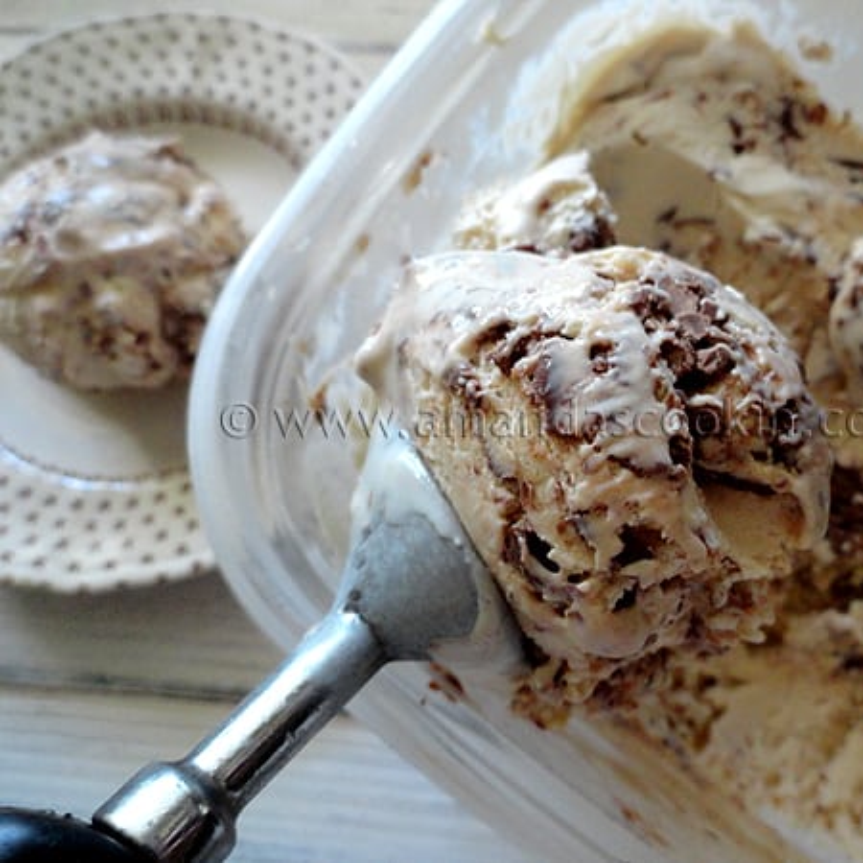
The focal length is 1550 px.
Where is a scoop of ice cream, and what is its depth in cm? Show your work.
Location: (606, 451)
Opposite edges: (442, 256), (760, 635)
Size in pixels = √((760 − 442)² + (635 − 256)²) = 495 px
Physical size ≈ 6.0 cm
Distance = focal length × physical size / size in pixels = 1550 × 6.0 / 495 = 18.8 cm
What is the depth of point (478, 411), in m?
0.187
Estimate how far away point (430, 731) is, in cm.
22.2
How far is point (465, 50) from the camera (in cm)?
24.6
